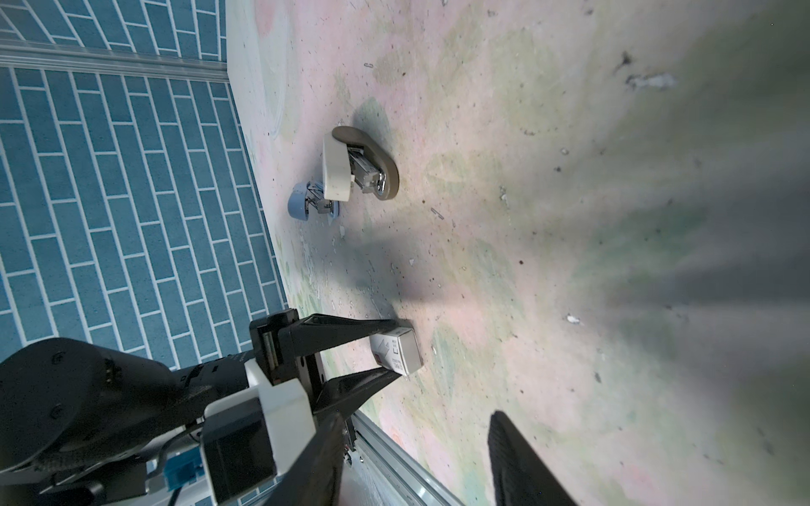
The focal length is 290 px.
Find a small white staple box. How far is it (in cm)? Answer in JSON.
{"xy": [395, 348], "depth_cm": 22.2}
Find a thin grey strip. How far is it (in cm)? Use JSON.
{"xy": [108, 58], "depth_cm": 62.7}
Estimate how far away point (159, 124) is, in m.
0.681
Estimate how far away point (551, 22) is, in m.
0.099
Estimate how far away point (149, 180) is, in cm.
66.2
